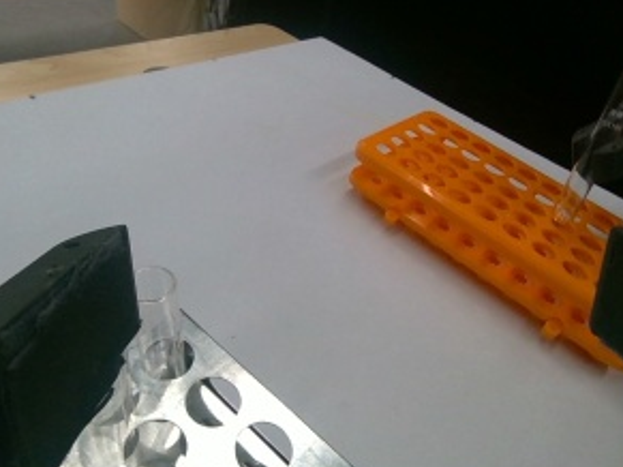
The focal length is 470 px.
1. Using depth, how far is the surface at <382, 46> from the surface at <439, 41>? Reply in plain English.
distance from the surface at <382, 46> to the surface at <439, 41> is roughly 18.3cm
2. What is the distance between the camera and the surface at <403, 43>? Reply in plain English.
In camera coordinates, the surface at <403, 43> has a depth of 123.9cm.
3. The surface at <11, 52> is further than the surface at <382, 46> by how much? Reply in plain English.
Subtracting the depth of the surface at <382, 46> from that of the surface at <11, 52> gives 41.9cm.
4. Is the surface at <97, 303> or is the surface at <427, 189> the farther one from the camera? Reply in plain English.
Of the surface at <97, 303> and the surface at <427, 189>, the one farther from the camera is the surface at <427, 189>.
